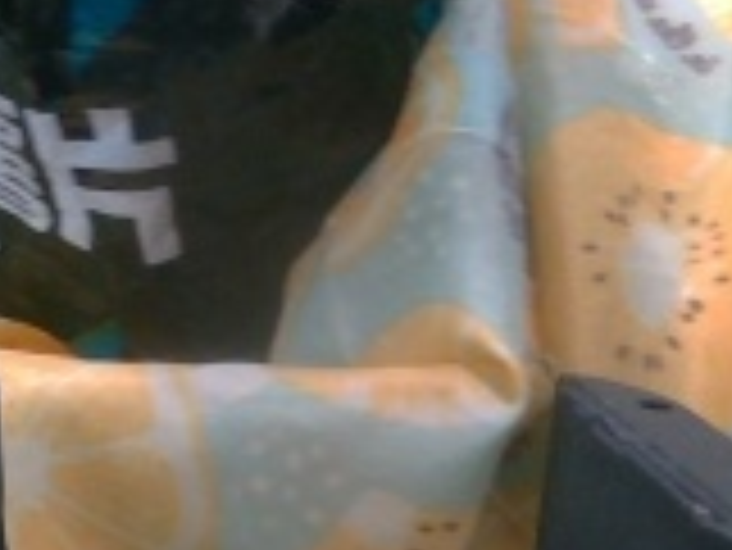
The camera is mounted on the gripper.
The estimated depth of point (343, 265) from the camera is 4.9 inches.
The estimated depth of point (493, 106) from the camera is 5.4 inches.
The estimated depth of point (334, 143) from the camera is 5.3 inches.
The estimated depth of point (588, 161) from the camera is 5.6 inches.
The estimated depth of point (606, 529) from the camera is 3.6 inches.
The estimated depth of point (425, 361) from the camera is 4.0 inches.
